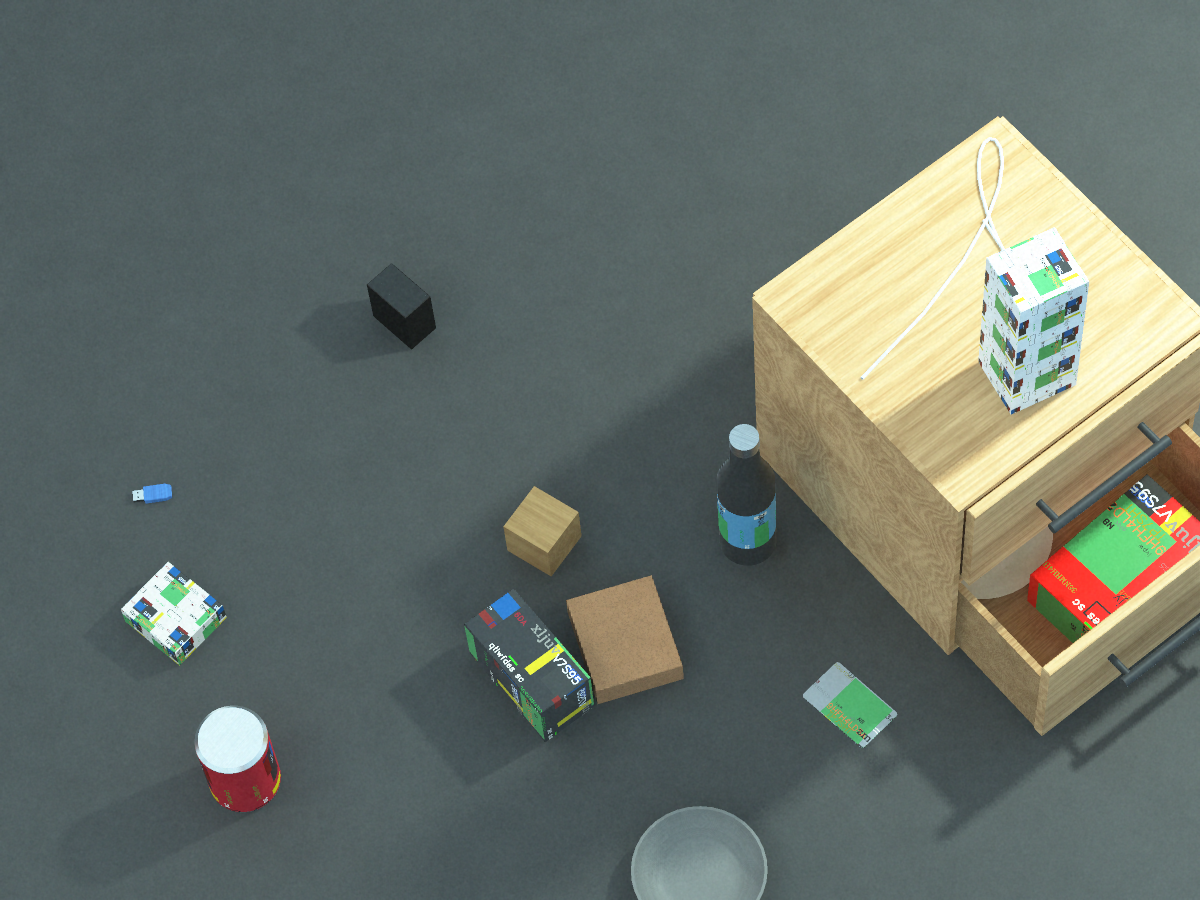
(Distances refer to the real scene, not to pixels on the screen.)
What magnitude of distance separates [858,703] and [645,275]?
56.0cm

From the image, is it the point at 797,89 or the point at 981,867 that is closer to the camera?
the point at 981,867

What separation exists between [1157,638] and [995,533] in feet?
0.92

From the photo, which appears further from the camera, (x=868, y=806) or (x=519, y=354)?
(x=519, y=354)

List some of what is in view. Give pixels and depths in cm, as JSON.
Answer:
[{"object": "card", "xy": [850, 705], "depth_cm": 383.2}, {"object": "USB stick", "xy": [153, 493], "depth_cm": 398.1}]

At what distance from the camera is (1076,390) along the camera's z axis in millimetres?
3618

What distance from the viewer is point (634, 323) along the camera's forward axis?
405.7 cm

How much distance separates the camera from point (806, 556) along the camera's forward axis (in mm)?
3915

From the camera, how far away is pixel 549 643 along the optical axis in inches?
149.67

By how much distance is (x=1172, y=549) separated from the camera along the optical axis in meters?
3.81

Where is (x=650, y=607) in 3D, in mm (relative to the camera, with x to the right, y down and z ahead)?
(52, 163, 3859)

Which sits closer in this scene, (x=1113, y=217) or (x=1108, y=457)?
(x=1108, y=457)

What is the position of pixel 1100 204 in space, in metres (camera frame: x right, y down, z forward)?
(0.549, -0.269, 4.096)

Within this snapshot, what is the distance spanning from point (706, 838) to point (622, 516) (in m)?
0.38

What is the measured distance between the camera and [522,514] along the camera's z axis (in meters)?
3.89

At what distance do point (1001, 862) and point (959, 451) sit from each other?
44.3 cm

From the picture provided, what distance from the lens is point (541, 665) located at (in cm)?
379.1

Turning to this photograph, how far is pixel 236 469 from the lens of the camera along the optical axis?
4.00 meters
